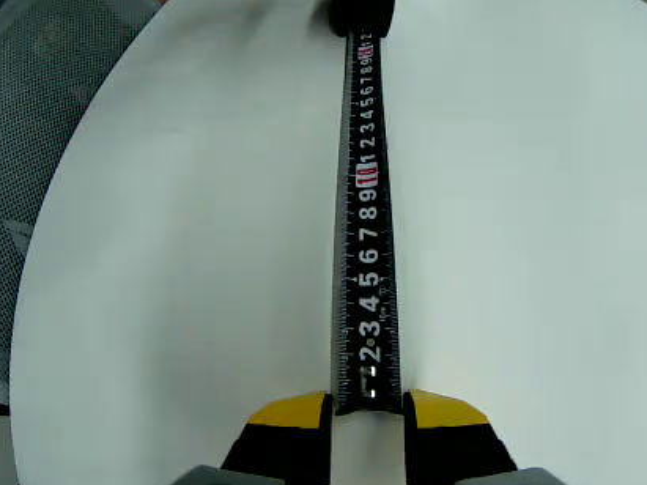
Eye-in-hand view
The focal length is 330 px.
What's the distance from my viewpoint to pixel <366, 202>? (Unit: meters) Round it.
About 0.15 meters.
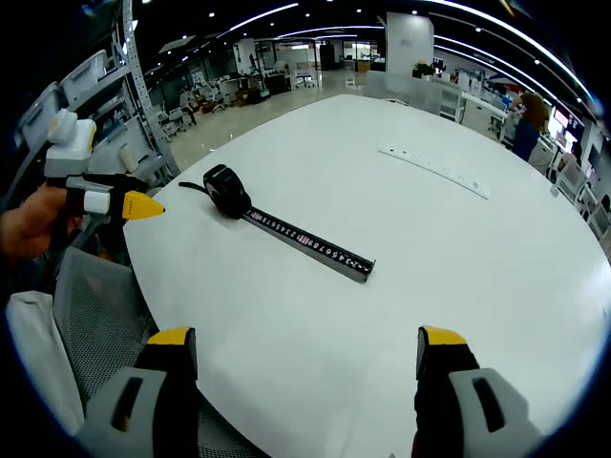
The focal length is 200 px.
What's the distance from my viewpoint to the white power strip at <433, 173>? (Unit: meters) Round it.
About 0.38 meters.
